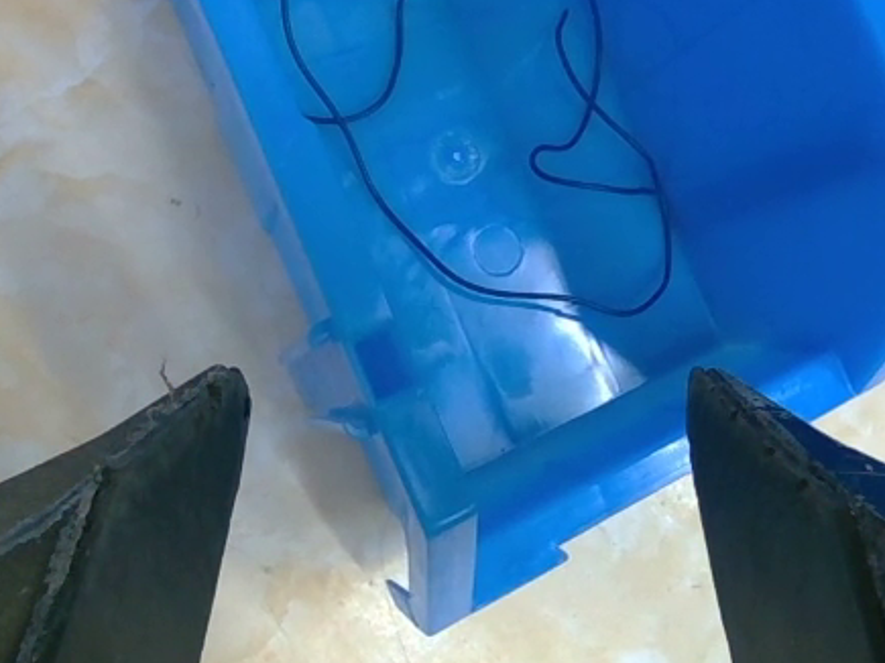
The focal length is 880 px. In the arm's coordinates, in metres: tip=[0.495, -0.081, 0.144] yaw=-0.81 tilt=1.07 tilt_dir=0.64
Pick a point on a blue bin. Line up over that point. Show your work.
Blue bin: at (788, 86)
Spot straight below the gripper: (449, 396)
Gap right in the image: about 0.097 m
Gap up in the image: about 0.084 m
Image right, in the arm's axes = (cos(yaw), sin(yaw)) = (cos(-0.81), sin(-0.81)) = (0.689, -0.724)
Image up, in the arm's axes = (-sin(yaw), cos(yaw)) = (0.724, 0.689)
Move = gap right * image right + gap up * image up = 0.097 * (0.689, -0.724) + 0.084 * (0.724, 0.689) = (0.128, -0.012) m
New position = tip + move = (0.495, -0.081) + (0.128, -0.012) = (0.623, -0.093) m
Length of the move = sqrt(0.128^2 + (-0.012)^2) = 0.129 m
Lined up before the move (within 0.02 m)? 0.129 >= 0.02, so no
